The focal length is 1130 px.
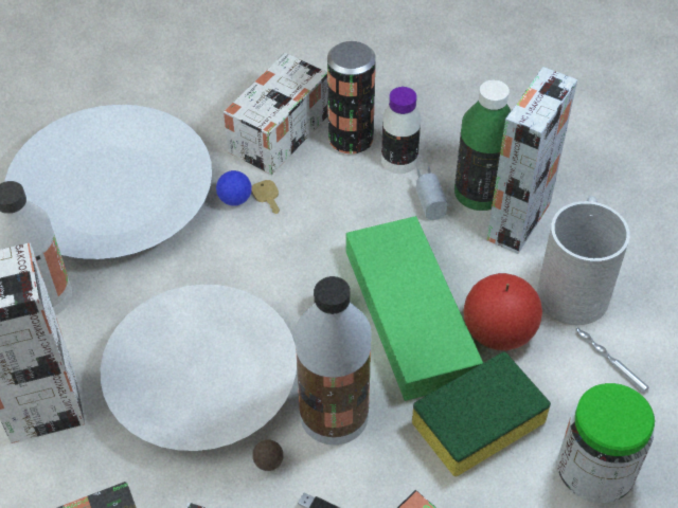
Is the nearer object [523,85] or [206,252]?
[206,252]

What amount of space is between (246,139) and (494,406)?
429 mm

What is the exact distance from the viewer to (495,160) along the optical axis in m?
1.208

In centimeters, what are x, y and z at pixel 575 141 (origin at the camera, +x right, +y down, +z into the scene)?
(27.8, -13.3, 133.8)

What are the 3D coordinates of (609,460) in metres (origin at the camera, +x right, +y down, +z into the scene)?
(0.234, 0.179, 0.986)

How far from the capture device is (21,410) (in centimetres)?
105.4

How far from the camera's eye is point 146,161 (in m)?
1.317

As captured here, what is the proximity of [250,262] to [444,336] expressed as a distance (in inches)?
9.28

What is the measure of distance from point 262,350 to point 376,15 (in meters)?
0.543

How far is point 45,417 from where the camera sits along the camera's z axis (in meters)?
1.075

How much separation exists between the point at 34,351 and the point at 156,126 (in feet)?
1.373

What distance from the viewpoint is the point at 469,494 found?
105.8 cm

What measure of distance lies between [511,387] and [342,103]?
0.377 metres

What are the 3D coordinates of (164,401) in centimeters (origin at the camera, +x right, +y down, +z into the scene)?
(-17.2, 14.6, 111.6)

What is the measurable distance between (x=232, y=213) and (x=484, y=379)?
356 mm

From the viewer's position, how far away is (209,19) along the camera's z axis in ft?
4.848

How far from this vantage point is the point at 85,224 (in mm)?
1257

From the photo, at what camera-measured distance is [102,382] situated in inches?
43.53

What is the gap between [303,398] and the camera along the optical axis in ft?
3.450
